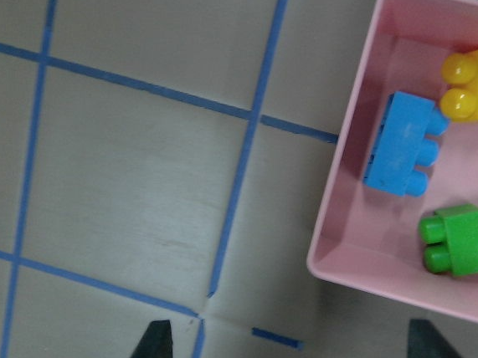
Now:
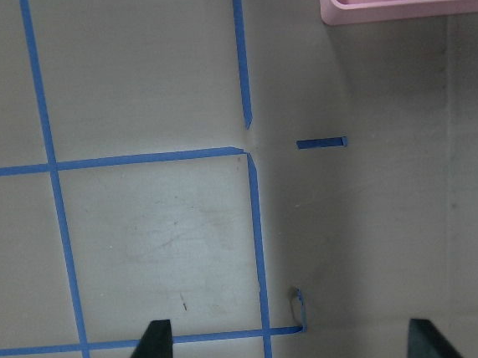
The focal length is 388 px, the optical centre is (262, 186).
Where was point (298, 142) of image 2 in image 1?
[254, 329]
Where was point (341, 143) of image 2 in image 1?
[296, 346]
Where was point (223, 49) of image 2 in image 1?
[211, 219]
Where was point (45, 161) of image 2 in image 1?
[12, 254]
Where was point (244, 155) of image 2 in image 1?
[198, 320]
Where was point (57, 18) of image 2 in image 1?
[65, 133]
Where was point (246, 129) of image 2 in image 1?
[207, 297]
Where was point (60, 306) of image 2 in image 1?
out of view
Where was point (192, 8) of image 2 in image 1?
[194, 171]
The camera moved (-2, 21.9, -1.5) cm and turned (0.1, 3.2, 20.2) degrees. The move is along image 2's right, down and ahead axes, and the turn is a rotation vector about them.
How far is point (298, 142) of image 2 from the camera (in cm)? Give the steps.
In image 1: (254, 329)
Lens distortion: small
With the camera's turn undone = (254, 329) rotated by (-0.1, -3.2, -20.2) degrees = (283, 327)
Disparity in y = 327 - 142 = 185 px
Pixels from centre = 327 - 186 = 141 px
Depth = (focal length · move down - pixels from centre · move ahead) / disparity = (388 · 21.9 - 141 · (-1.5)) / 185 = (8497.2 - (-211.5)) / 185 = 8708.7 / 185 = 47.1 cm
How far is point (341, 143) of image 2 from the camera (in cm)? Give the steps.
In image 1: (296, 346)
Lens distortion: small
With the camera's turn undone = (296, 346) rotated by (-0.1, -3.2, -20.2) degrees = (328, 328)
Disparity in y = 328 - 143 = 185 px
Pixels from centre = 328 - 186 = 142 px
Depth = (focal length · move down - pixels from centre · move ahead) / disparity = (388 · 21.9 - 142 · (-1.5)) / 185 = (8497.2 - (-213)) / 185 = 8710.2 / 185 = 47.1 cm
